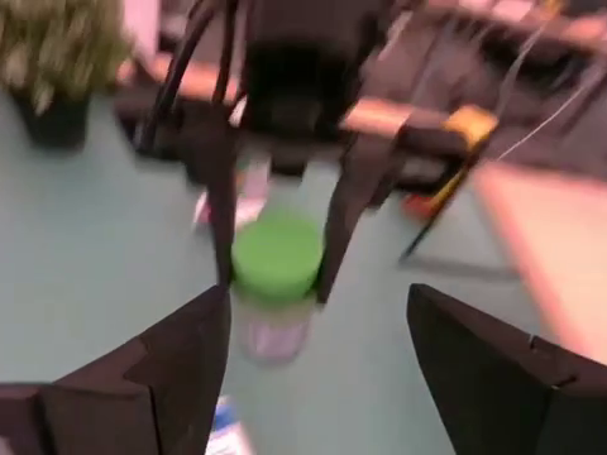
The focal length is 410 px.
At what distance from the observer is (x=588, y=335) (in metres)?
0.265

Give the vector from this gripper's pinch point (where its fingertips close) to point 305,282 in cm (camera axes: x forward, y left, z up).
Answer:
(7.3, 0.3, -0.5)

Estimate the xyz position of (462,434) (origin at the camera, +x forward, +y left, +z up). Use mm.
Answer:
(82, -31, -41)

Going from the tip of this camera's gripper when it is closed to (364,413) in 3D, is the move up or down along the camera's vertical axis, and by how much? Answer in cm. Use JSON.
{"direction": "down", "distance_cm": 13.7}

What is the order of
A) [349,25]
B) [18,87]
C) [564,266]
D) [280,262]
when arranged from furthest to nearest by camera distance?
1. [18,87]
2. [564,266]
3. [280,262]
4. [349,25]

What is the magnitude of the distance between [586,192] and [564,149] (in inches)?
118.95

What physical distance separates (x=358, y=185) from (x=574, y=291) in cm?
19.9

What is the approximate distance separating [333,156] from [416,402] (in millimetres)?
255

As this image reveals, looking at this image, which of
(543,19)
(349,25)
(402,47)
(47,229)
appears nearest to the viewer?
(349,25)

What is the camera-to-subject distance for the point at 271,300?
0.612 feet

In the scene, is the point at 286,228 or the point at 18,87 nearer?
the point at 286,228

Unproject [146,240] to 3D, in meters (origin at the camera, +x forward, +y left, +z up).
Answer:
(0.402, 0.159, -0.013)

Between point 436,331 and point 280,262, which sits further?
point 280,262

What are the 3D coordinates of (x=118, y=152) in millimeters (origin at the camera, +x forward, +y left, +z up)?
(479, 225, 91)

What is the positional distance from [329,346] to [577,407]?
333mm

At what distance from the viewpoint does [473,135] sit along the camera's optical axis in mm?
460

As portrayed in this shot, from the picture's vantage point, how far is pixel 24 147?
0.444 metres

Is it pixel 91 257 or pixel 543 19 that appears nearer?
pixel 91 257

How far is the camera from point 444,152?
0.672 ft

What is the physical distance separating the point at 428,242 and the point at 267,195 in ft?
0.685

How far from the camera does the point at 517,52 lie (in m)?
2.746

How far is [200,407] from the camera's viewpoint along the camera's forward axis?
78 mm

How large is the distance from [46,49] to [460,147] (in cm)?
34.6

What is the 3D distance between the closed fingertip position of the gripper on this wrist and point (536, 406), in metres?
0.057

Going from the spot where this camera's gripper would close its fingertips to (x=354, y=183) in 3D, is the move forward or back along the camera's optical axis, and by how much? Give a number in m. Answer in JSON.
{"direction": "forward", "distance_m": 0.087}

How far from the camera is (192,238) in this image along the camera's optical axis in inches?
16.53

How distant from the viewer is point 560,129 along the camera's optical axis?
2.996 metres
